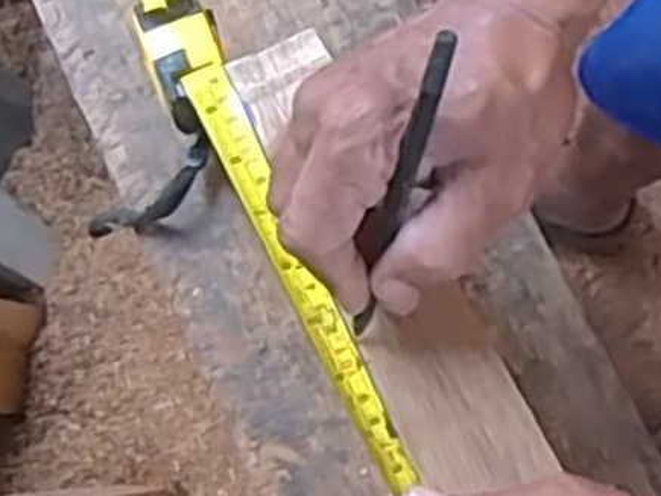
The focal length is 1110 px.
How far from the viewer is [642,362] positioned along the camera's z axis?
1203 millimetres

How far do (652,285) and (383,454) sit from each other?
837 millimetres

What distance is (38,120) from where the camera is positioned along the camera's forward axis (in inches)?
44.39

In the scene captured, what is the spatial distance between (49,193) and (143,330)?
17.8cm

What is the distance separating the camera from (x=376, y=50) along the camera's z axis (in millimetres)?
411

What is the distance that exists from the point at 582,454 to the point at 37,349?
0.625m

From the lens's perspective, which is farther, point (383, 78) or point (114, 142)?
point (114, 142)

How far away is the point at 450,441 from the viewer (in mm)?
447

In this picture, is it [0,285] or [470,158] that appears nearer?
[470,158]

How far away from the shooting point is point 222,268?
0.564 meters

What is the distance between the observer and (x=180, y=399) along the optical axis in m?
0.989

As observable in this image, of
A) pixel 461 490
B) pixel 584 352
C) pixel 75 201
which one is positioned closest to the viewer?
pixel 461 490

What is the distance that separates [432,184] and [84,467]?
650 mm

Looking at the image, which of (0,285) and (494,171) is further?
(0,285)

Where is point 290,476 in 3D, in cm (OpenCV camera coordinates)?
(-1.9, 11.2, 54.1)

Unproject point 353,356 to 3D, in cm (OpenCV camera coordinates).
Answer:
(0.9, 4.4, 45.2)

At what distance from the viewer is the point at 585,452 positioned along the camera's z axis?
54.9cm

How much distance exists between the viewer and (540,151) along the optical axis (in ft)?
1.318

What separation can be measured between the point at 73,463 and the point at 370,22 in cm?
54.6

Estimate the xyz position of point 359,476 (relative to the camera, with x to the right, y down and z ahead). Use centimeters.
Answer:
(1.4, 11.1, 54.2)

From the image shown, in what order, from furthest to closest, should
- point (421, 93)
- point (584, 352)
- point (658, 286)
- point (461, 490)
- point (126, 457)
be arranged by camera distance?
point (658, 286) → point (126, 457) → point (584, 352) → point (461, 490) → point (421, 93)

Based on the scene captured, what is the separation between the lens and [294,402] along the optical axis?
0.551m

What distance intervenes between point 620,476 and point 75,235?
0.659 metres
